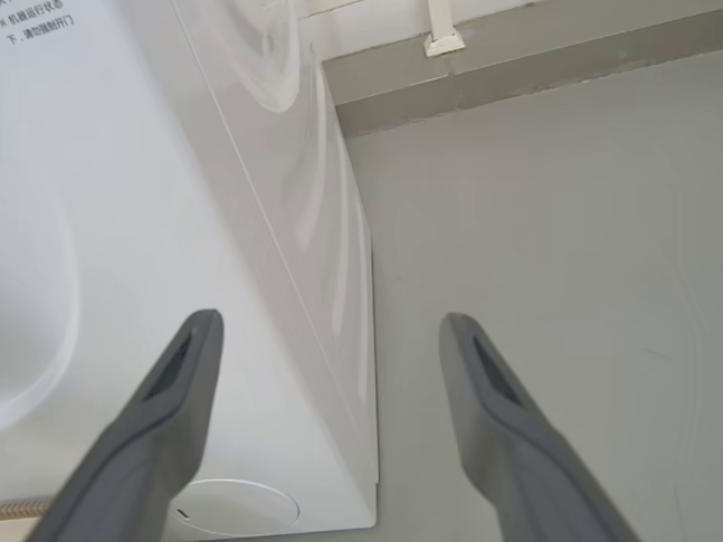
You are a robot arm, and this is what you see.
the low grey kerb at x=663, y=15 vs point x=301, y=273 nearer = Point x=301, y=273
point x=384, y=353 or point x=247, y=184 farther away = Point x=384, y=353
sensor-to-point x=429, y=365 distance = 60.8 cm
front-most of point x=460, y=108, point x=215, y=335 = Point x=215, y=335
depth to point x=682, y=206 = 69.0 cm
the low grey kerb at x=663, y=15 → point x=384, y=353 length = 76.7 cm
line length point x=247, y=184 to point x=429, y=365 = 37.4 cm
